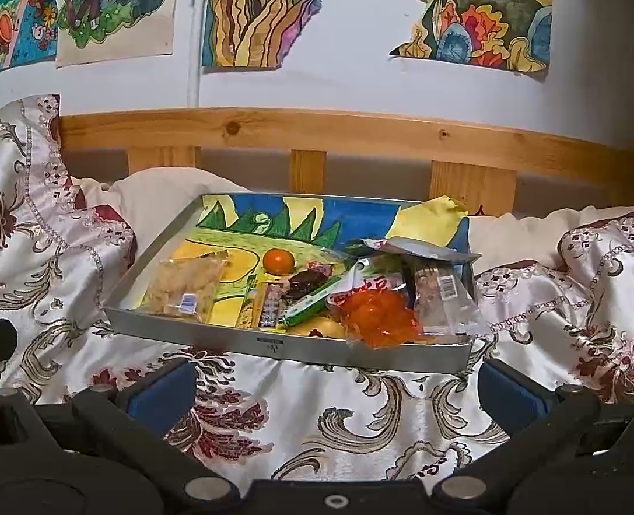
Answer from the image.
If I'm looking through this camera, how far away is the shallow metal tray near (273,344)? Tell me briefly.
Looks like 36.5 centimeters.

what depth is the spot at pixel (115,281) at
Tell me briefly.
It's 47.6 centimeters away.

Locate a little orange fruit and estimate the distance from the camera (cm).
(279,260), 46.6 centimeters

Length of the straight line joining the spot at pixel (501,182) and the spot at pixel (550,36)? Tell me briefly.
roughly 24.8 centimeters

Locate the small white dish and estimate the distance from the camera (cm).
No small white dish in view, so I can't say.

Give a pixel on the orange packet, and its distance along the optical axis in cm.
(378,319), 35.9 centimeters

